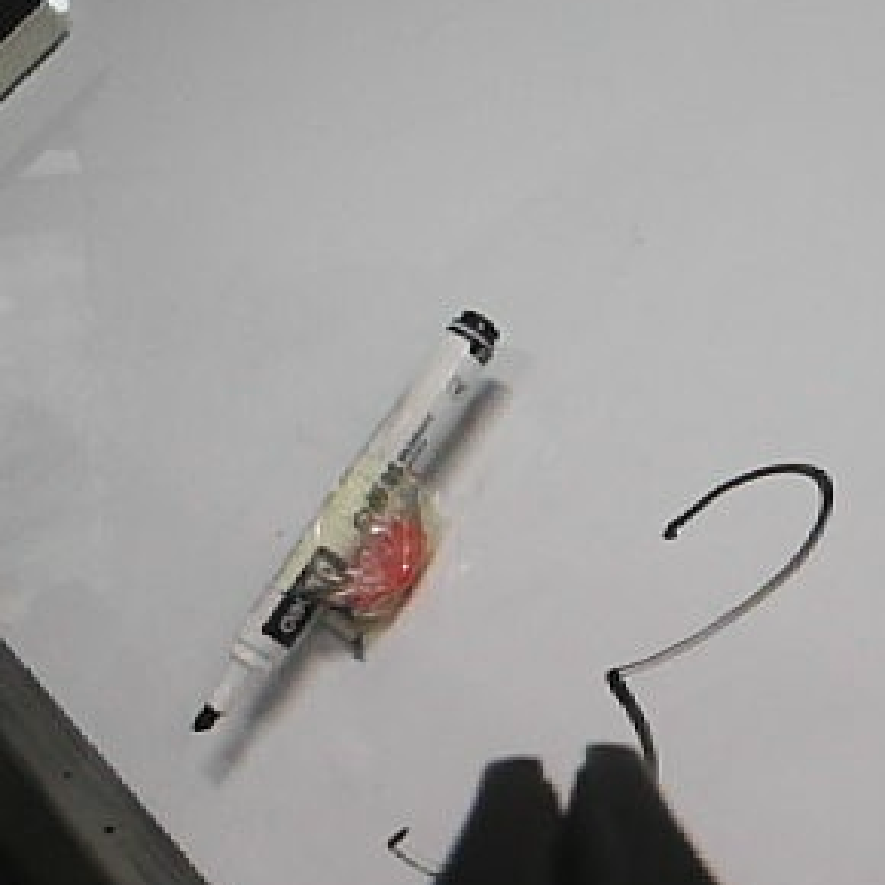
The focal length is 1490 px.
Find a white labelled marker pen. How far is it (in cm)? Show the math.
Pixel: (416, 428)
Edge pixels: (200, 729), (490, 322)
Apparent size = √((490 − 200)² + (729 − 322)²) = 500 px
True size ≈ 13.7 cm
Depth = focal length × true size / apparent size = 1490 × 13.7 / 500 = 40.8 cm
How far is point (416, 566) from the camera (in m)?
0.414
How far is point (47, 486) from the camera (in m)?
0.567
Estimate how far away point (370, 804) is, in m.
0.377
